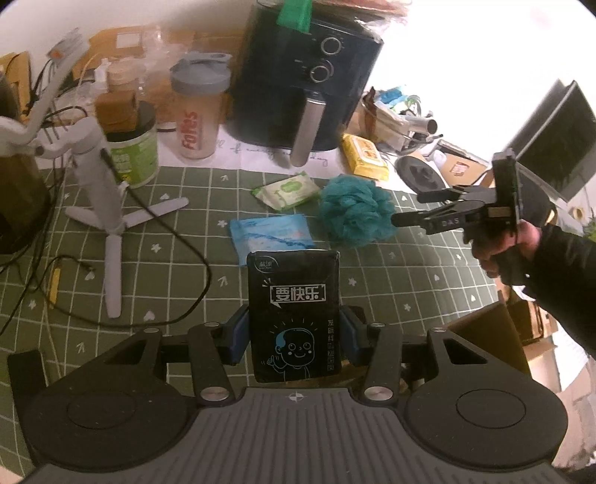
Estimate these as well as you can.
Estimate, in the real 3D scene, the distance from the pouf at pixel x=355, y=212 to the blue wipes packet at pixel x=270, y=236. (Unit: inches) about 5.0 inches
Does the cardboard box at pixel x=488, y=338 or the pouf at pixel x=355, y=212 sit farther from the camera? the pouf
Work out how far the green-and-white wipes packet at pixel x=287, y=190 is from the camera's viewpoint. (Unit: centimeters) about 45.5 centimeters
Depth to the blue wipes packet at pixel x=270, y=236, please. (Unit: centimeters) about 40.2 centimeters
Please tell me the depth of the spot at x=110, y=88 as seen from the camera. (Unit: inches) about 10.5 inches
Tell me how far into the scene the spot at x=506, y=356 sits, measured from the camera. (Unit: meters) about 0.247 meters
